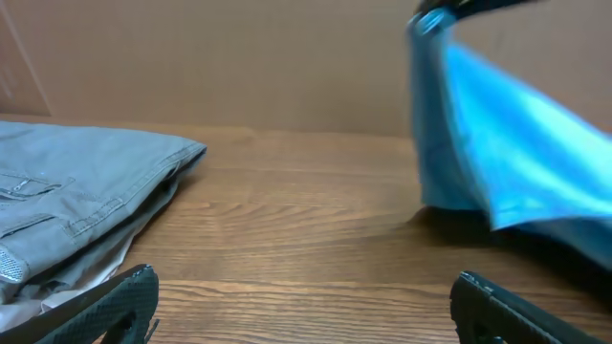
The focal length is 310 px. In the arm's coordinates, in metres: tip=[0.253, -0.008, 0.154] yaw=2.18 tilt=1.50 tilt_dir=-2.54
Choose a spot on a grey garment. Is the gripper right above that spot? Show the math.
Grey garment: at (81, 173)
Going straight down, the gripper lands: below the picture
Error right in the picture ≈ -0.218 m
Error up in the picture ≈ 0.198 m
Picture right, in the arm's axes = (cos(yaw), sin(yaw)) = (cos(2.18), sin(2.18)) = (-0.572, 0.820)
Picture up, in the arm's axes = (-sin(yaw), cos(yaw)) = (-0.820, -0.572)
Move = error right * picture right + error up * picture up = -0.218 * (-0.572, 0.820) + 0.198 * (-0.820, -0.572) = (-0.038, -0.292) m
Goal = tip + move = (0.253, -0.008) + (-0.038, -0.292) = (0.215, -0.300) m
Distance to move = sqrt((-0.038)^2 + (-0.292)^2) = 0.294 m
Lined up (within 0.02 m)? 0.294 >= 0.02, so no
